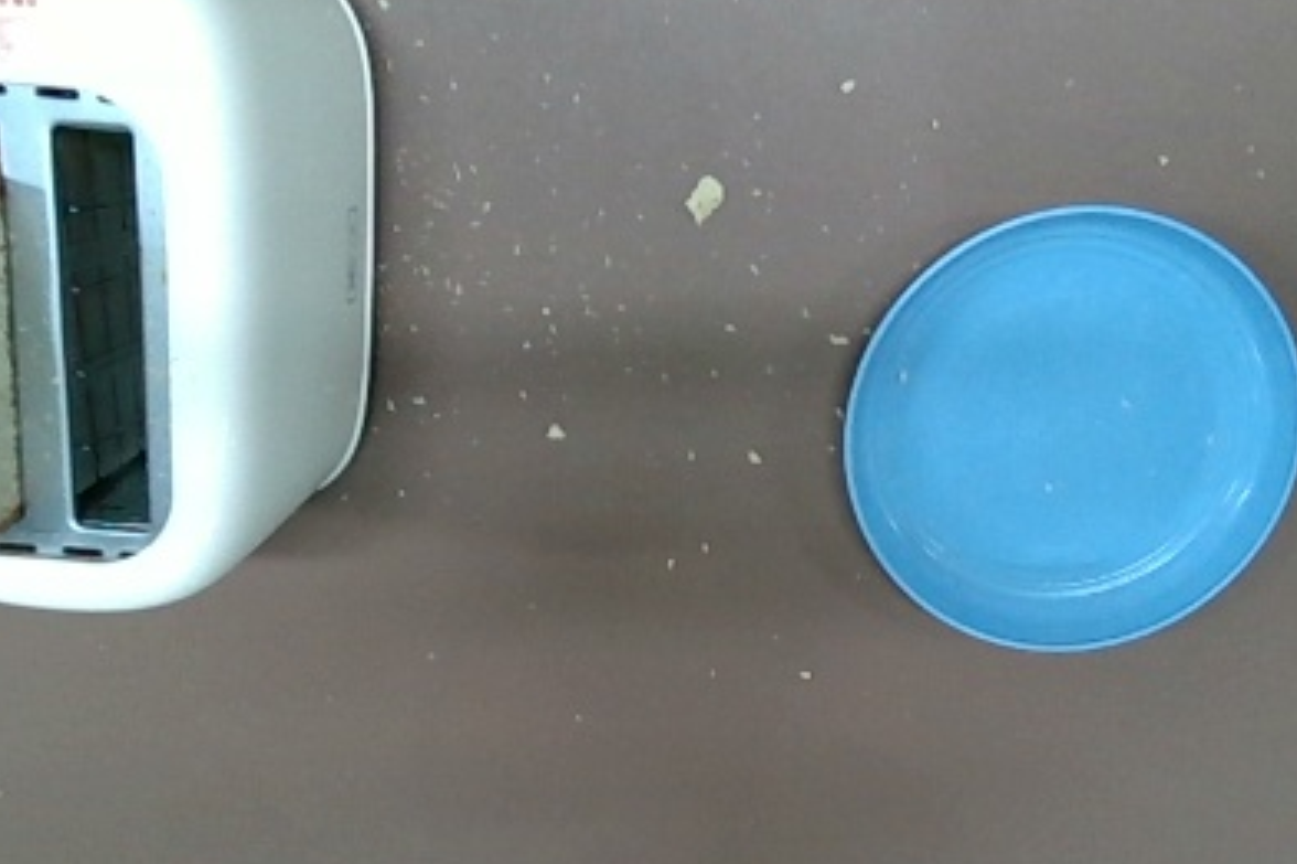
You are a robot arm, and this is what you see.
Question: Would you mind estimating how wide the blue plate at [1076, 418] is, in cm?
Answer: 19.9

